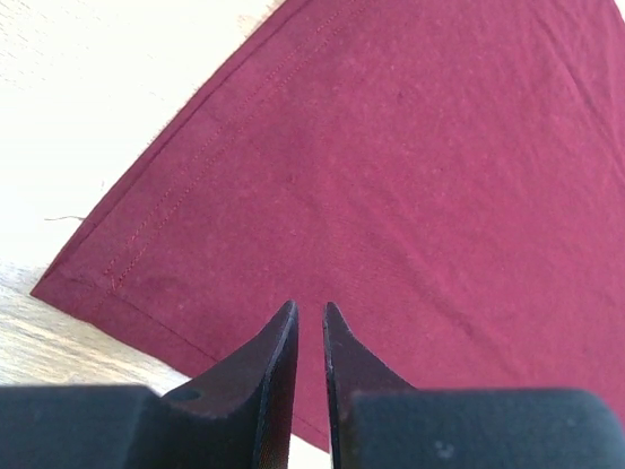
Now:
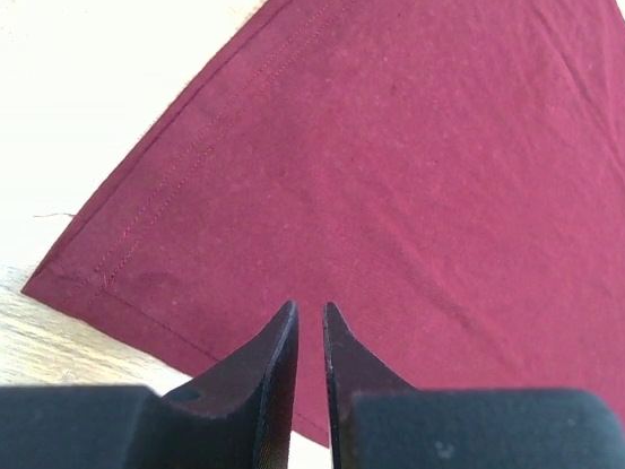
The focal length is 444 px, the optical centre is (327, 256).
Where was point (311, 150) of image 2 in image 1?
[318, 157]
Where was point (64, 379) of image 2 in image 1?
[71, 381]
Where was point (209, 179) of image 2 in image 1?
[217, 184]
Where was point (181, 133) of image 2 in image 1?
[190, 139]
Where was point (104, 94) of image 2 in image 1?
[115, 99]
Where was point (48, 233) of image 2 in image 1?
[57, 236]
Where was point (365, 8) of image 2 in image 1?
[373, 17]
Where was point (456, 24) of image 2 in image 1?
[462, 33]
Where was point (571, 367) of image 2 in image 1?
[574, 376]
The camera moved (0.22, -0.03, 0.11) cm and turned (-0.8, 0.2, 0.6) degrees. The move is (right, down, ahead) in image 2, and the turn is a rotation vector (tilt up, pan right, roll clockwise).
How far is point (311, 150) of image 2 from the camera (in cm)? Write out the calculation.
Same point in image 1: (318, 157)
Lens distortion: small
Without the rotation = (318, 157) rotated by (0.8, -0.2, -0.6) degrees = (315, 151)
Shift in x = 315 − 311 = 4 px, too small to triangulate
Depth by eye ≈ 23.8 cm
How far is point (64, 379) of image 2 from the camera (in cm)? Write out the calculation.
Same point in image 1: (71, 381)
Lens distortion: small
Without the rotation = (71, 381) rotated by (0.8, -0.2, -0.6) degrees = (71, 377)
Shift in x = 71 − 64 = 7 px, too small to triangulate
Depth by eye ≈ 17.8 cm
